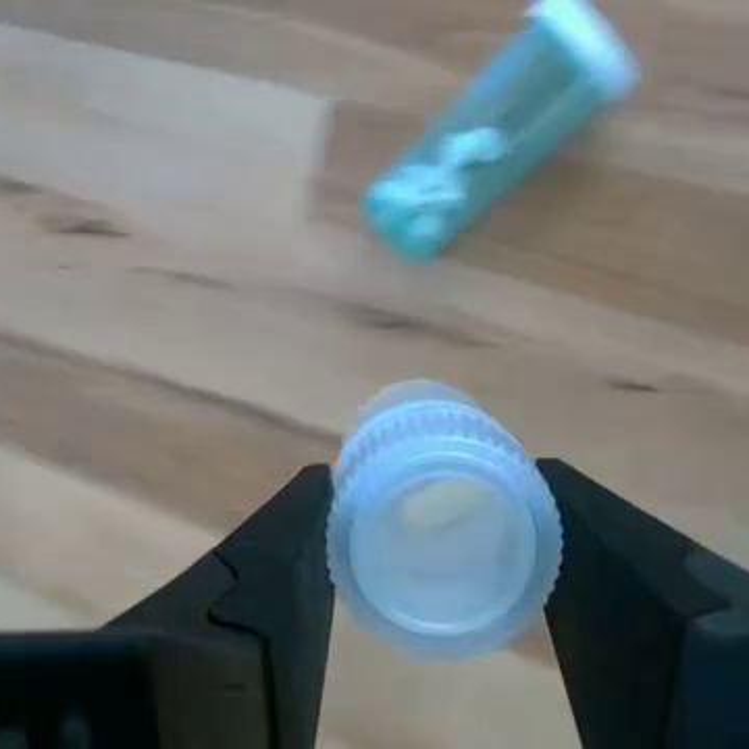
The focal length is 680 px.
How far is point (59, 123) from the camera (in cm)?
20.2
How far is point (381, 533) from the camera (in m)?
0.090
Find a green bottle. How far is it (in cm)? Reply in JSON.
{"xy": [494, 130], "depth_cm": 16.0}
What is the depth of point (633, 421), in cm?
17.4
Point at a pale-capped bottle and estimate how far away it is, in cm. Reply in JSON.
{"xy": [440, 527], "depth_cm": 9.0}
